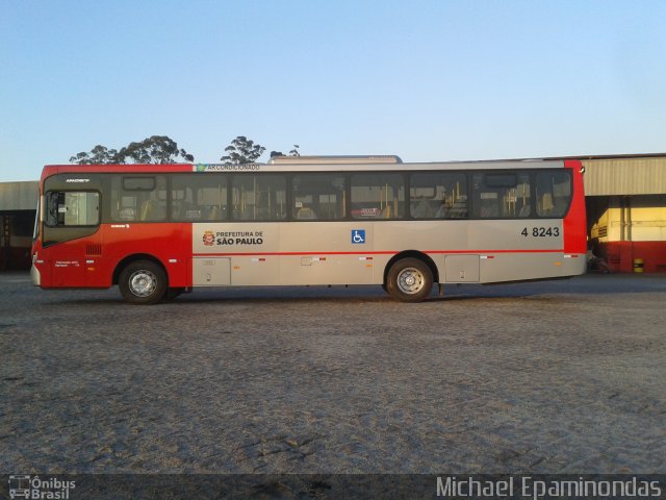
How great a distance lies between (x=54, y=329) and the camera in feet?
32.6

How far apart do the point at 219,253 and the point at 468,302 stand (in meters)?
5.95

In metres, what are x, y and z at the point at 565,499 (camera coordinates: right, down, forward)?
(1.27, 1.36, 3.35)

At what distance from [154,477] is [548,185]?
1260cm

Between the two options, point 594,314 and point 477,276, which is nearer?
point 594,314

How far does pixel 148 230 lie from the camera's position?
14156 millimetres

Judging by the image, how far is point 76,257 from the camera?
46.0ft

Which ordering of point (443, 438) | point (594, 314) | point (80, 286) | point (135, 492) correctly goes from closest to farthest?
1. point (135, 492)
2. point (443, 438)
3. point (594, 314)
4. point (80, 286)

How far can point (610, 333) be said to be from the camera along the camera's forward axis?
30.5 ft

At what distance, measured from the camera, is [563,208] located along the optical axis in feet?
46.7

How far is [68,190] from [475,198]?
946 cm

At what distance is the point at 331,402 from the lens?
17.3 feet

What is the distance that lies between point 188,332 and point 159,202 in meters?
5.57

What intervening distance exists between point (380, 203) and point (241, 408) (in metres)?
9.70

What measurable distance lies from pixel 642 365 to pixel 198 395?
16.0ft

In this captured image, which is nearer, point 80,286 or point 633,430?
point 633,430

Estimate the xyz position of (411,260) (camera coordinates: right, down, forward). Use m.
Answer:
(1.82, 0.25, 14.20)

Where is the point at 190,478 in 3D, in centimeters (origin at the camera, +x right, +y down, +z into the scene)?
(-84, 134, 360)

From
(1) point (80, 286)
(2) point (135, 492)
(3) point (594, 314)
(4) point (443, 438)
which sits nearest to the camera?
(2) point (135, 492)

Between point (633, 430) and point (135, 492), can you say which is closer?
point (135, 492)

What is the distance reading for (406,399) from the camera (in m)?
5.37

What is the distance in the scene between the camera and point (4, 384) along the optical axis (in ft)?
19.5

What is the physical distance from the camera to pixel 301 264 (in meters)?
14.1
